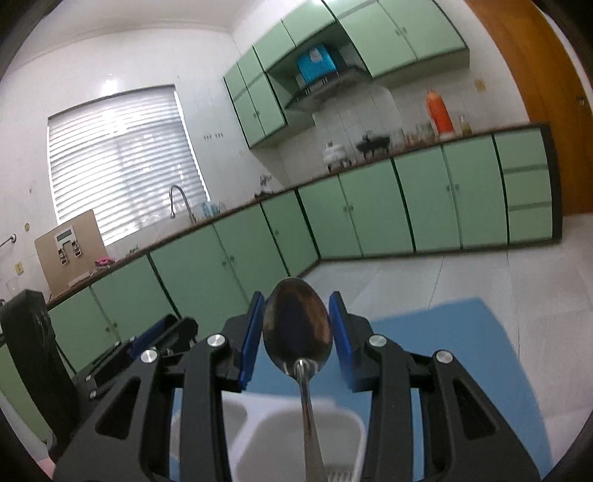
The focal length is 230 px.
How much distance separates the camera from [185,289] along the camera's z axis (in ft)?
4.248

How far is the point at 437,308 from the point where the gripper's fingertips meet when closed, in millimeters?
308

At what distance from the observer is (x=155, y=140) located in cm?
163.8

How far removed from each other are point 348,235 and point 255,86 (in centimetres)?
175.1

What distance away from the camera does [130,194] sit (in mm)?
1491

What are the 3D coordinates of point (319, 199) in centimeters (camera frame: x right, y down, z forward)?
(18.6, -37.7, 189.8)

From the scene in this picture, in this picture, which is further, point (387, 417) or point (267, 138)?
point (267, 138)

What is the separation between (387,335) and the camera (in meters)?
0.317

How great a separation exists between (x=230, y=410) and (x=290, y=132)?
2.464 meters

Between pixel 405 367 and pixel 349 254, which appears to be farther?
pixel 349 254

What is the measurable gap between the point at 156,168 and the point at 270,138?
46.47 inches

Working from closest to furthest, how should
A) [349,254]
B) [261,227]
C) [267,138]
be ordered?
[261,227]
[349,254]
[267,138]

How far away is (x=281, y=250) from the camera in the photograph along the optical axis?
186.6cm

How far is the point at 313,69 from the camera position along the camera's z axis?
1.593 meters

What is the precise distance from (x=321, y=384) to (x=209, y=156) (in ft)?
7.316

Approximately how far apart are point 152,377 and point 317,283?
1.795 meters

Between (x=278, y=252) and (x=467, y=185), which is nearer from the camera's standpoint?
(x=467, y=185)

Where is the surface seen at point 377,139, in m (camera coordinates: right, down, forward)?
(0.613, -0.798, 1.541)

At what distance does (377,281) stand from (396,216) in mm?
481

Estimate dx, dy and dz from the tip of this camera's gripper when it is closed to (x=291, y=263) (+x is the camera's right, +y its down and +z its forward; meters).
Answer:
(-0.050, 0.130, 1.807)

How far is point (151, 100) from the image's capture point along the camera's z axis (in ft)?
5.151

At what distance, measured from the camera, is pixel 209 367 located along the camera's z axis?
0.061 meters

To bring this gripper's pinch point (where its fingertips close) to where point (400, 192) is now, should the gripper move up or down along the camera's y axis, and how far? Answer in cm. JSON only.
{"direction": "up", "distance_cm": 38.7}

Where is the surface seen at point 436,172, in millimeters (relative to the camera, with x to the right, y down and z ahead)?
(870, -449, 1187)

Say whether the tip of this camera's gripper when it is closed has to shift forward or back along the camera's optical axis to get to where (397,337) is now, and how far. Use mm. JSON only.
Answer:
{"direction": "forward", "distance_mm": 173}

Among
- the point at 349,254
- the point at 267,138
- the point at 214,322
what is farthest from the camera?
the point at 267,138

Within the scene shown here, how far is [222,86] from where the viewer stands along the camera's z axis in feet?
6.915
